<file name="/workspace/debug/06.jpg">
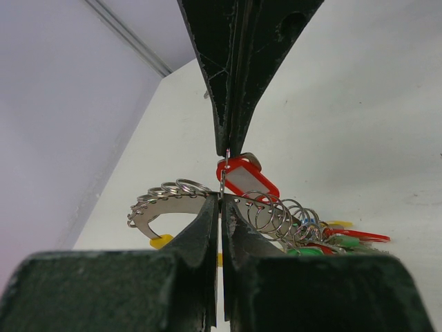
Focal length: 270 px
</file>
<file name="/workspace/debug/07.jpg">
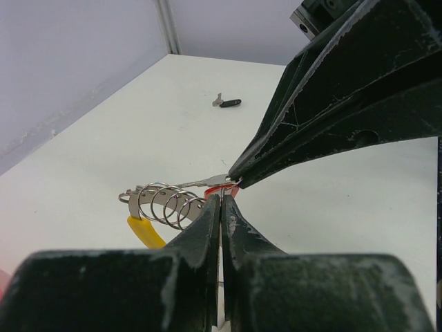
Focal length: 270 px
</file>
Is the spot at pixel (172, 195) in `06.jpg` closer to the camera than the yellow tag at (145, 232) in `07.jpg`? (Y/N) Y
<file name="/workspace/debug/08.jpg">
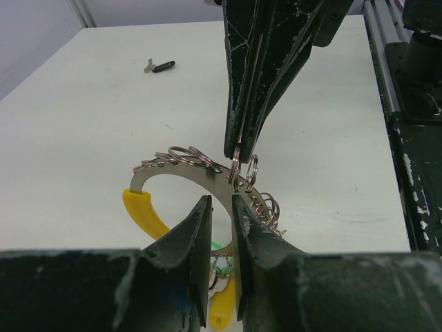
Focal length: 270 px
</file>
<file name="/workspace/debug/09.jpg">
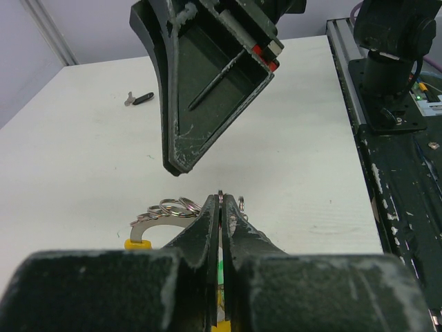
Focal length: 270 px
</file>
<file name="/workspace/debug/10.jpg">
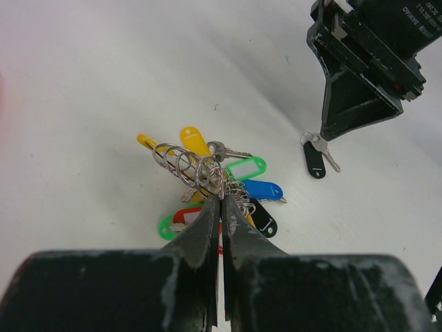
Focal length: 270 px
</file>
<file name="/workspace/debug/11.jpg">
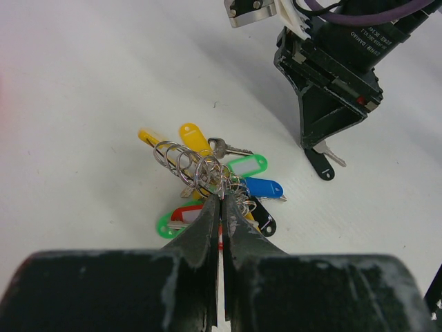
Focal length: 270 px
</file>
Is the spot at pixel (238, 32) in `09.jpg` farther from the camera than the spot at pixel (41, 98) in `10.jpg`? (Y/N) N
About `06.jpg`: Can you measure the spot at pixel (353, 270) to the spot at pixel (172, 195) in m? 0.119 meters
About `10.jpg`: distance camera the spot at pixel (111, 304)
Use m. 0.030 meters
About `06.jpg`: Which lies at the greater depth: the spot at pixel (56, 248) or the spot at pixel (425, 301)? The spot at pixel (56, 248)
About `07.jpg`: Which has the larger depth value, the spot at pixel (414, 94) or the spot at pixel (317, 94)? The spot at pixel (317, 94)
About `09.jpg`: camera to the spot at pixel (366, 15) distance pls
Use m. 0.342 meters
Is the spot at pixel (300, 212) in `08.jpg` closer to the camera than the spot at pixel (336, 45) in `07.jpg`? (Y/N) N
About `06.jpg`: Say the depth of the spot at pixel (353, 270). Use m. 0.032 meters
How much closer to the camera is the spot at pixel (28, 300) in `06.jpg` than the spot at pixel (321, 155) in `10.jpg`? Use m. 0.289 meters
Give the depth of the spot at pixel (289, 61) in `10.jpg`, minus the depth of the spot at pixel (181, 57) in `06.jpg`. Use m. -0.459 meters
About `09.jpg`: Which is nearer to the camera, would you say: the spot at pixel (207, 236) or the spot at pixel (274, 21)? The spot at pixel (207, 236)
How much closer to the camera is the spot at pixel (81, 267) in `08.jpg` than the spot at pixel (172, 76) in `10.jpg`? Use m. 0.285 meters
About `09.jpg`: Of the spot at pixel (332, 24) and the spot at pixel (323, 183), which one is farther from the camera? The spot at pixel (332, 24)
